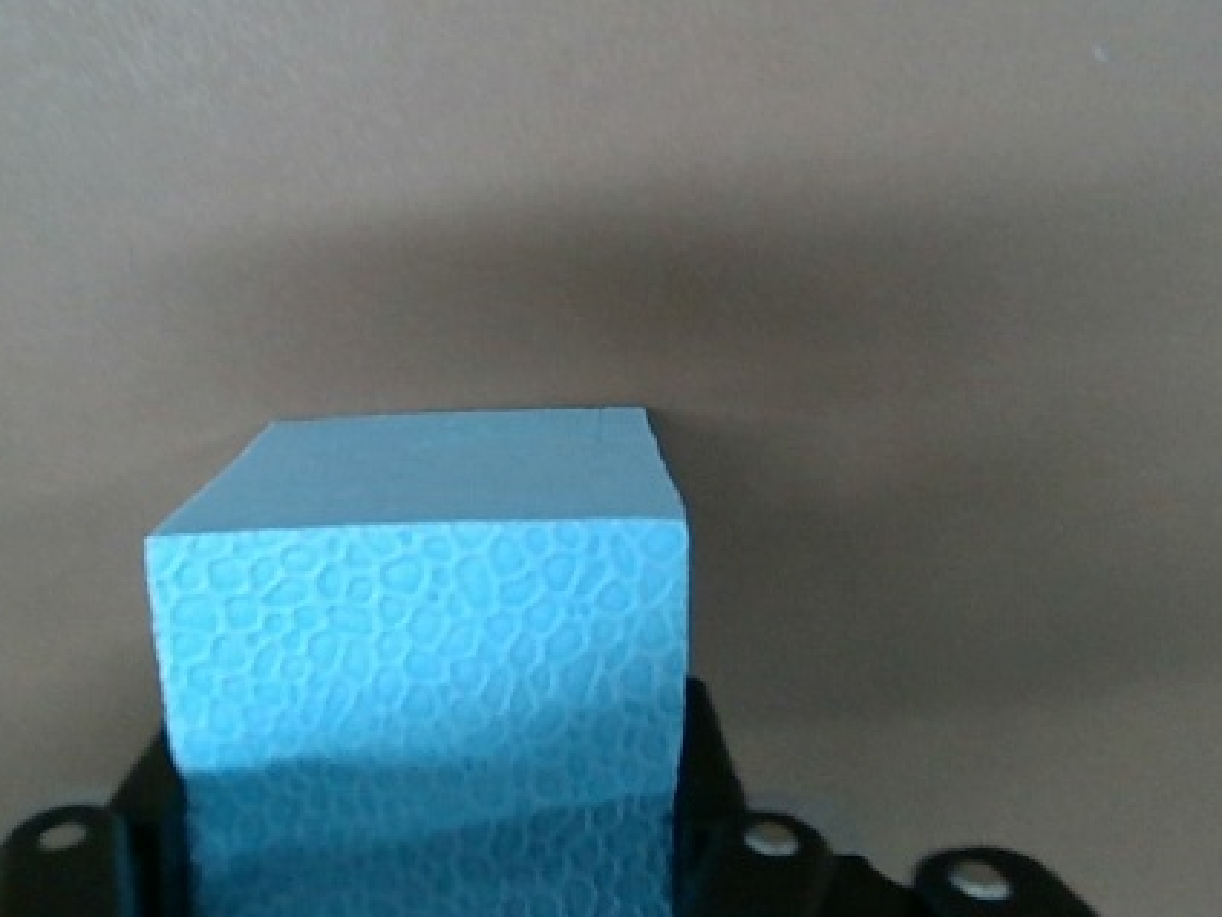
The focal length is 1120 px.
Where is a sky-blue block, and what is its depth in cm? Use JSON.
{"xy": [425, 612], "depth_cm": 12.6}
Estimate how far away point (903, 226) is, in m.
0.171
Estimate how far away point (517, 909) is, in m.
0.132
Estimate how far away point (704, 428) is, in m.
0.176
